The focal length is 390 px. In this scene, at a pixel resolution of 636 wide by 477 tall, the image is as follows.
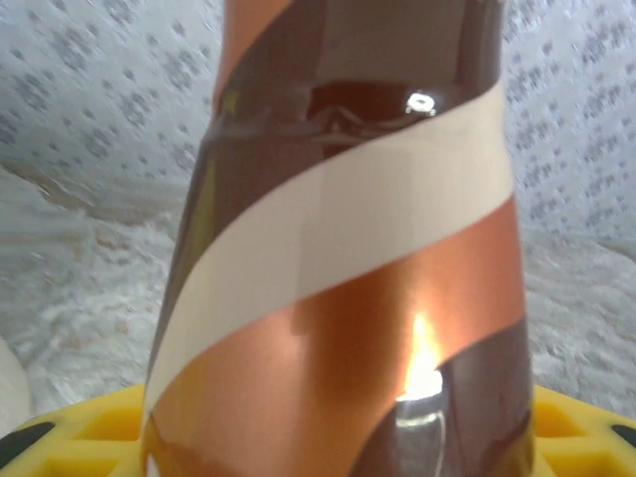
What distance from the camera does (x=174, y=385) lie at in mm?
61

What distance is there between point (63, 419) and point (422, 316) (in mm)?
61

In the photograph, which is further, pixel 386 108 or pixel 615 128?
pixel 615 128

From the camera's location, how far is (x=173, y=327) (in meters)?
0.064

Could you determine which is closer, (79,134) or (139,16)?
(139,16)

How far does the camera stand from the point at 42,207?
48.3 cm

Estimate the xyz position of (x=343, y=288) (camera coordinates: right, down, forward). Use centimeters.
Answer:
(0.3, 0.7, 5.6)

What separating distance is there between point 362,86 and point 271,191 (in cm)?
2.3

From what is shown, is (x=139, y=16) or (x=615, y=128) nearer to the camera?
(x=139, y=16)

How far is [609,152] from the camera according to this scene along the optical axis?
564 millimetres

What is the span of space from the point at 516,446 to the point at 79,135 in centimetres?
60.0

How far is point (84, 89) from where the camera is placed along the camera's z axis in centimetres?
46.3

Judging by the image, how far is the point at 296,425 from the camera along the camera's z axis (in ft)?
0.173

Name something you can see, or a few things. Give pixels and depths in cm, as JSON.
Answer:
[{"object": "copper-banded bottle", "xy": [348, 298], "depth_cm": 5.6}]

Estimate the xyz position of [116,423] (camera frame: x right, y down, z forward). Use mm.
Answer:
(-35, 32, 66)

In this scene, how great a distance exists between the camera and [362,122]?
0.205ft

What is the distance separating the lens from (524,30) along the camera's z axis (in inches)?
16.72

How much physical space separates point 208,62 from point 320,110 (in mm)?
440
